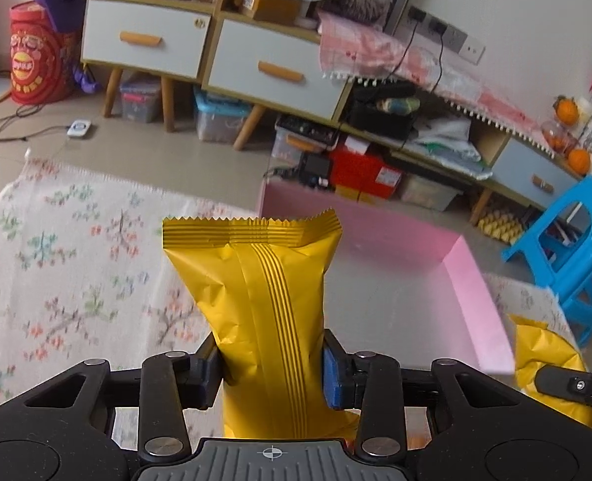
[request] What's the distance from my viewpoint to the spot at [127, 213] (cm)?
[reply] 33.6
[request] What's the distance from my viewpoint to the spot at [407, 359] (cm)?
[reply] 31.8
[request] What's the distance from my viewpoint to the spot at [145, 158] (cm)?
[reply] 94.5
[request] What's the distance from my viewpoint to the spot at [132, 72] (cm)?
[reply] 98.6
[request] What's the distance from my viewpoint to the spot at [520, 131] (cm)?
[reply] 98.8
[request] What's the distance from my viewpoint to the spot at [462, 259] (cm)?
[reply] 41.1
